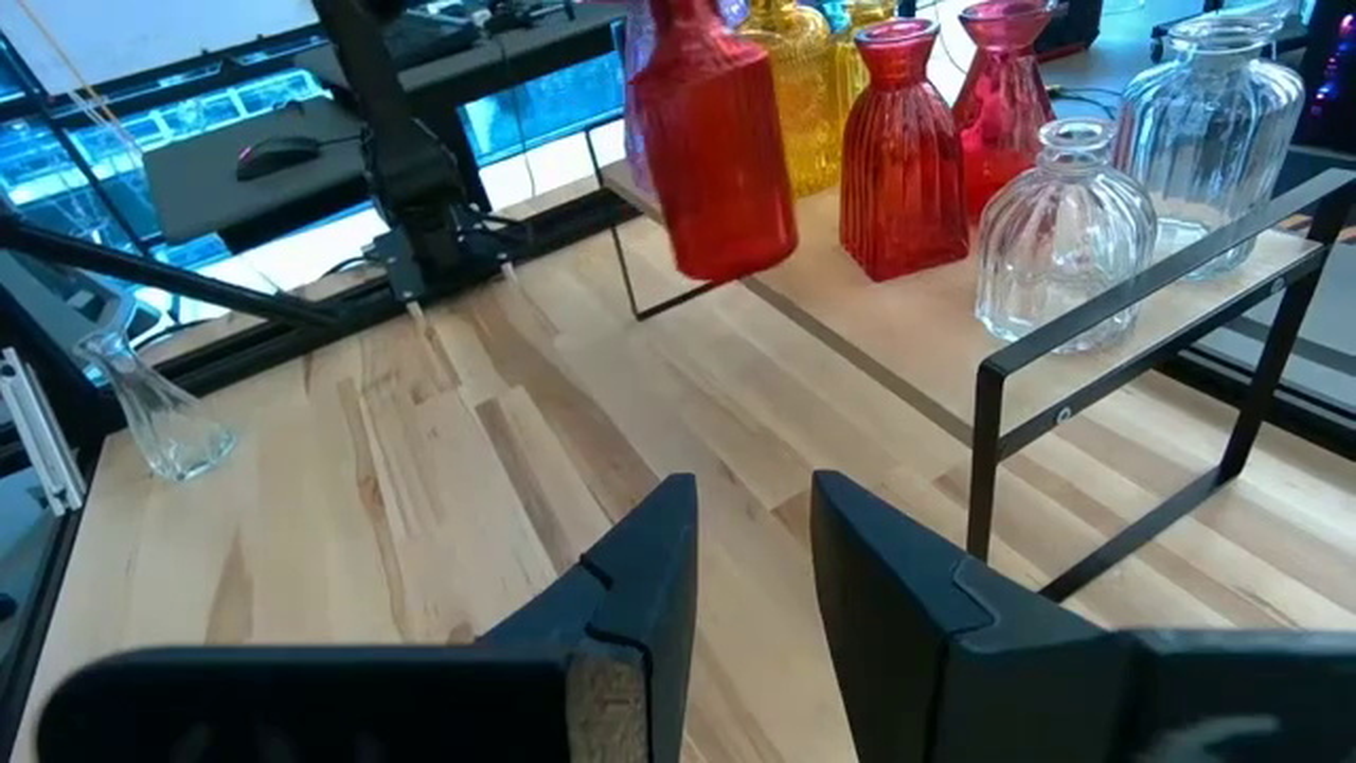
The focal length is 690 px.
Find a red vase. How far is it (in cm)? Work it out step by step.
Location: (901, 225)
Edges: (844, 153), (958, 144)
Apparent span = sqrt((958 - 844)^2 + (153 - 144)^2) = 114 px
Physical span ≈ 5.2 cm
Distance from the camera = focal length * physical span / apparent span = 690 * 5.2 / 114 = 31.5 cm
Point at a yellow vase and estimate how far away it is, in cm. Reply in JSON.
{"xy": [801, 30], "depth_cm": 39.7}
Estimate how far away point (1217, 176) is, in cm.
26.7
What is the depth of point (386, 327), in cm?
72.7
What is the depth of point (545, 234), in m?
0.811
